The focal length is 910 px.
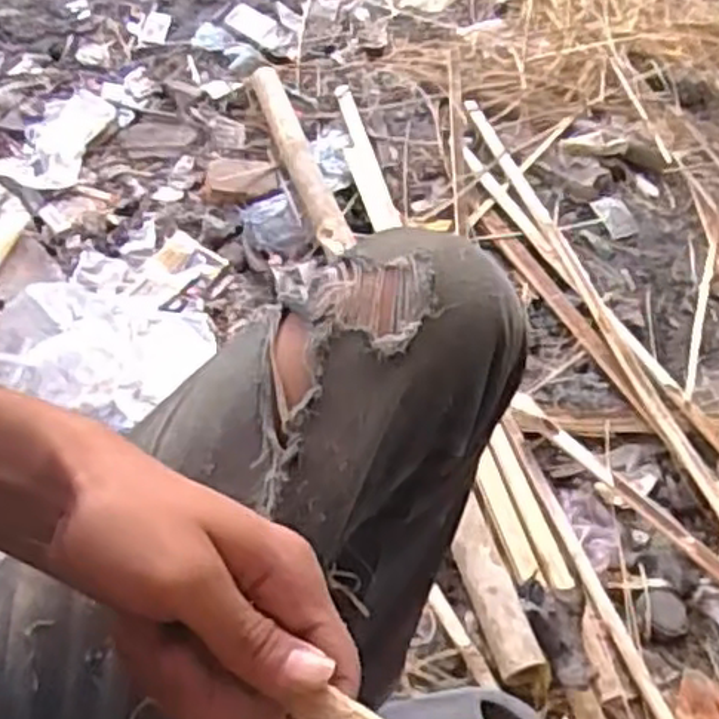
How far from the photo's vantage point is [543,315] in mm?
1130

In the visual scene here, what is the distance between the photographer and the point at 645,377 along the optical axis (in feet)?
3.494

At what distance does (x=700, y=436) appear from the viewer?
3.357ft

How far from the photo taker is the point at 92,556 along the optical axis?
336 mm

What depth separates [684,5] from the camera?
1.516 metres

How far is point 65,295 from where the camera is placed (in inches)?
39.44

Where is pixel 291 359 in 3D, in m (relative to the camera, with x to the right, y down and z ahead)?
(-0.036, -0.001, 0.480)

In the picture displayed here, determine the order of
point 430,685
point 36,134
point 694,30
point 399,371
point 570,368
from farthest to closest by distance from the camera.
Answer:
point 694,30 → point 36,134 → point 570,368 → point 430,685 → point 399,371

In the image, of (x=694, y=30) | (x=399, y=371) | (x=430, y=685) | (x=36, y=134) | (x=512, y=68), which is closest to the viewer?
(x=399, y=371)

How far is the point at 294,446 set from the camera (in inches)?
18.46

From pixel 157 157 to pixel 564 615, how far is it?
78.2cm

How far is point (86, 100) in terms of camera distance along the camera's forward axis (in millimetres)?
1286

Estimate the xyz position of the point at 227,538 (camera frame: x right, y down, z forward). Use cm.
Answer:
(-4.8, 6.4, 33.9)

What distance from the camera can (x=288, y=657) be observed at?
0.333 metres

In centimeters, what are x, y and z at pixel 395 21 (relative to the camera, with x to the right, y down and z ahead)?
(6.0, -56.6, 147.6)

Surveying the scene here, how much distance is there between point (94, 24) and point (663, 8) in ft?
3.111

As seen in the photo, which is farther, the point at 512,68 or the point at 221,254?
the point at 512,68

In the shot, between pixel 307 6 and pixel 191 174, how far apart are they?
1.398 feet

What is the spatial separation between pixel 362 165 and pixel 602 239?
1.123 ft

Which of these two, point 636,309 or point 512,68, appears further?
point 512,68

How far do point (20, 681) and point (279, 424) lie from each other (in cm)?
17.9

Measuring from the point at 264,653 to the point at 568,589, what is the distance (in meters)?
0.596
